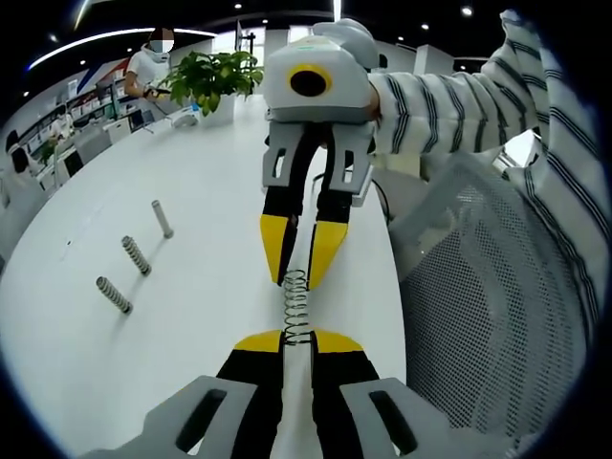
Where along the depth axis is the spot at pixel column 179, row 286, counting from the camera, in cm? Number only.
19.4

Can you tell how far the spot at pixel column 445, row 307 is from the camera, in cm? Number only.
17.7

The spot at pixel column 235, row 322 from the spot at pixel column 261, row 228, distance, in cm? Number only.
10.3

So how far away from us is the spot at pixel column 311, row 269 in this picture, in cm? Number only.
13.0

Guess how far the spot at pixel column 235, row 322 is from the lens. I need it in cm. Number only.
17.7

